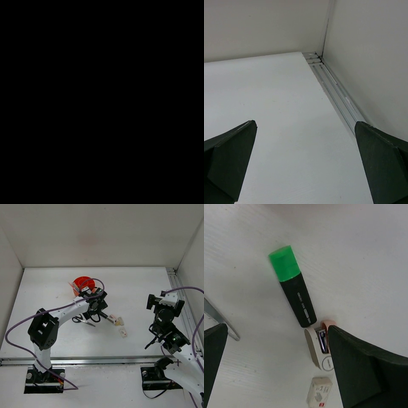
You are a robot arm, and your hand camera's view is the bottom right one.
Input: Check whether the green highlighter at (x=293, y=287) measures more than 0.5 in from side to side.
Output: yep
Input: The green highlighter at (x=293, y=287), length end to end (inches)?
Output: 4.0 in
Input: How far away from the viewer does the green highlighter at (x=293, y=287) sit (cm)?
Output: 18.9 cm
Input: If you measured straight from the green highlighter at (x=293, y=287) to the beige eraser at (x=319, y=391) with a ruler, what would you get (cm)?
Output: 18.8 cm
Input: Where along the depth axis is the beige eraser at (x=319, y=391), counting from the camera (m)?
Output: 0.272 m
